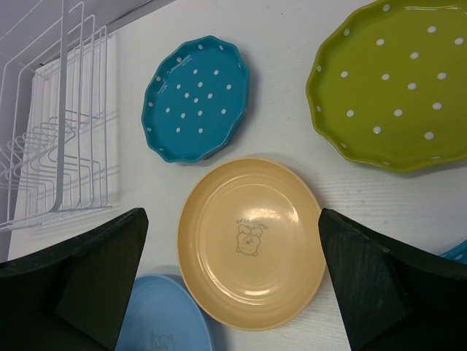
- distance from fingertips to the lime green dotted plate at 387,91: 250 millimetres.
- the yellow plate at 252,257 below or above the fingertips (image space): Below.
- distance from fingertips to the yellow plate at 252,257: 221 millimetres.
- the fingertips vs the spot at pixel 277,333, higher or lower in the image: Higher.
